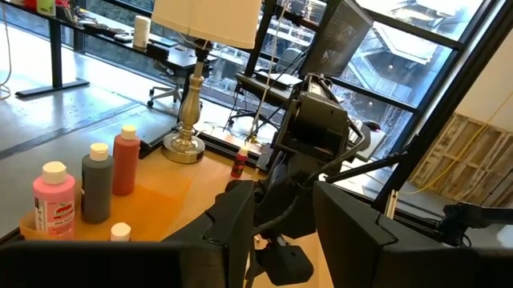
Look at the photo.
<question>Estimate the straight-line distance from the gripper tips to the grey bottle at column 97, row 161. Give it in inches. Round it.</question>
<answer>Roughly 17 inches</answer>
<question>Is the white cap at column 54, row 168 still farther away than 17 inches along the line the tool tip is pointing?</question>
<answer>No</answer>
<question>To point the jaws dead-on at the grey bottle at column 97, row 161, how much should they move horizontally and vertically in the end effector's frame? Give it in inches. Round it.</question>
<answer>11 inches left, 5 inches down</answer>
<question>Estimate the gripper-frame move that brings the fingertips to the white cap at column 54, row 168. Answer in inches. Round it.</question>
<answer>12 inches left, 4 inches down, 10 inches forward</answer>
